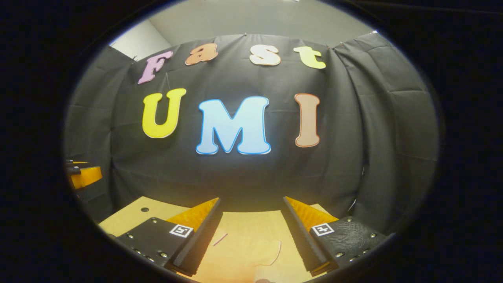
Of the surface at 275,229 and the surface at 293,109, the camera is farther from the surface at 293,109.
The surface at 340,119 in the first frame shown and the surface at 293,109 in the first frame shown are 0.337 m apart.
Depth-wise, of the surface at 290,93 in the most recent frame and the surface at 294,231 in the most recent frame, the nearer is the surface at 294,231 in the most recent frame.
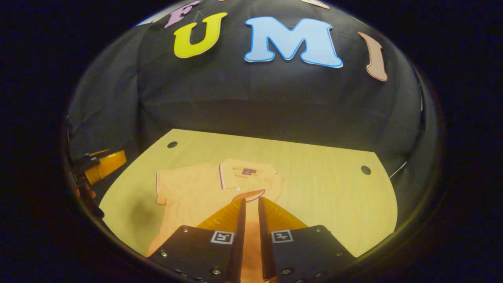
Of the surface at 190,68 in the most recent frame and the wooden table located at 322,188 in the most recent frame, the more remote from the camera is the surface at 190,68 in the most recent frame.
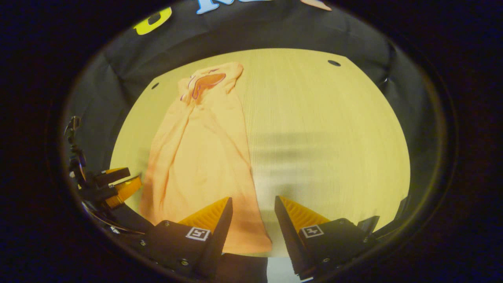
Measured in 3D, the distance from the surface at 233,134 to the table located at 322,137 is 0.160 m.
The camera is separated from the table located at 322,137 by 0.197 m.
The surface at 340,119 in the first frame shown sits 0.669 m from the camera.
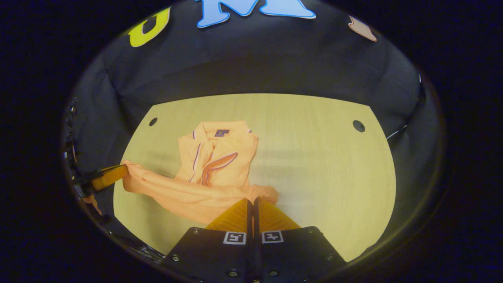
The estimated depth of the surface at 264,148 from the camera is 0.362 m.
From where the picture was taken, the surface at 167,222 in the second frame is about 0.210 m away.
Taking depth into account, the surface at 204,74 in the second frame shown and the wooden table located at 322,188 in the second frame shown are 0.736 m apart.
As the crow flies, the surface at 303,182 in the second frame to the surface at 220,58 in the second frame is 0.683 m.
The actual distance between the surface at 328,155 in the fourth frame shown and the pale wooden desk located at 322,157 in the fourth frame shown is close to 0.022 m.
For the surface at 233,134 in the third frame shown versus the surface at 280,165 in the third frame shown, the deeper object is the surface at 233,134 in the third frame shown.
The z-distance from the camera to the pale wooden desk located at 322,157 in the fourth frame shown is 0.316 m.
